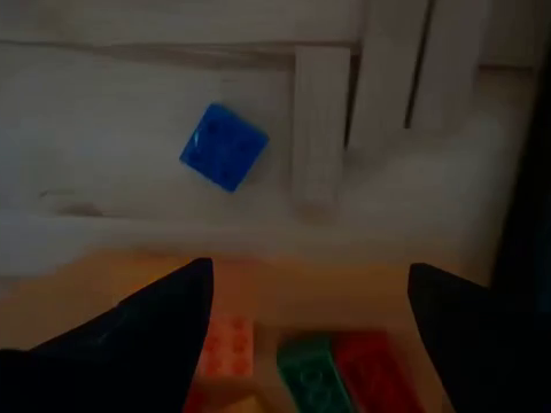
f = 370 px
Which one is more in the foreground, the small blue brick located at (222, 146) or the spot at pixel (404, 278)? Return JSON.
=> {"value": "small blue brick located at (222, 146)"}
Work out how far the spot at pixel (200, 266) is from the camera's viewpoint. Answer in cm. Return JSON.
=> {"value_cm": 10}
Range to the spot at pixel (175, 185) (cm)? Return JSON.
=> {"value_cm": 21}
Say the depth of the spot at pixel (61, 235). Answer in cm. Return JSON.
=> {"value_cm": 22}
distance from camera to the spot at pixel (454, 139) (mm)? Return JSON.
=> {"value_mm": 190}
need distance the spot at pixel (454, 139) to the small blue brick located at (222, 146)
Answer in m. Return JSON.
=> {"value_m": 0.12}
